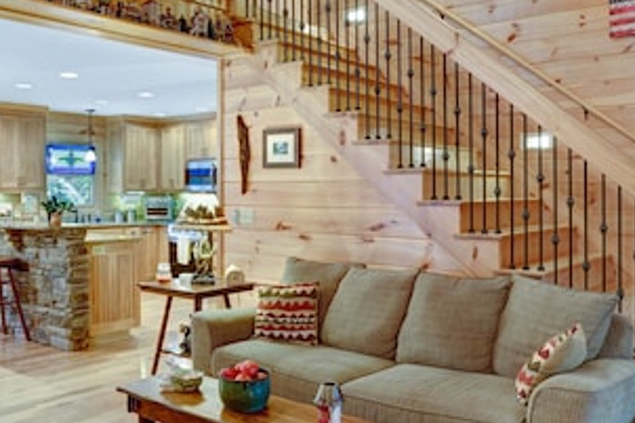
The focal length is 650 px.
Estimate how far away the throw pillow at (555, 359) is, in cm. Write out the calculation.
Edges: (514, 386), (587, 336)
Actual size ~ 34.8 cm
Size in pixels = sqrt((587 - 514)**2 + (386 - 336)**2) = 88 px
Distance = focal length * actual size / size in pixels = 650 * 34.8 / 88 = 257.0 cm
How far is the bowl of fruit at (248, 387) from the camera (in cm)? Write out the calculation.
Edges: (244, 360), (244, 414)
Actual size ~ 20.7 cm
Size in pixels = 414 - 360 = 54 px
Distance = focal length * actual size / size in pixels = 650 * 20.7 / 54 = 249.2 cm
